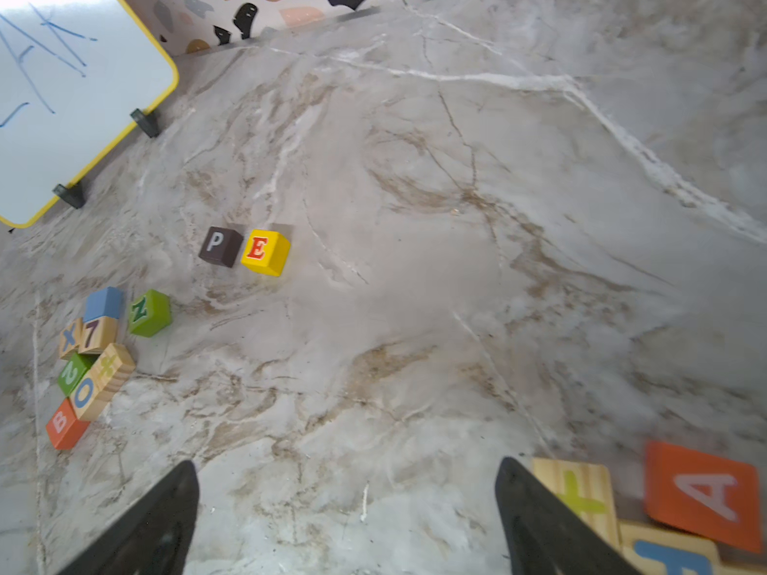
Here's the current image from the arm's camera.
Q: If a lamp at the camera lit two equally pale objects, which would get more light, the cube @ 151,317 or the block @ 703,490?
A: the block
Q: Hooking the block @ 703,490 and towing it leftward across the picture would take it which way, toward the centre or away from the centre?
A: toward the centre
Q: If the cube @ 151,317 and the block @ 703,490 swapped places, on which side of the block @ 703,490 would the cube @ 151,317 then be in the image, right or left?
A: right
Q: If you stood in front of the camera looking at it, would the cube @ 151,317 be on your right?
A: yes
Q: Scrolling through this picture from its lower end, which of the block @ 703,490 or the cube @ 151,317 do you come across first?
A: the block
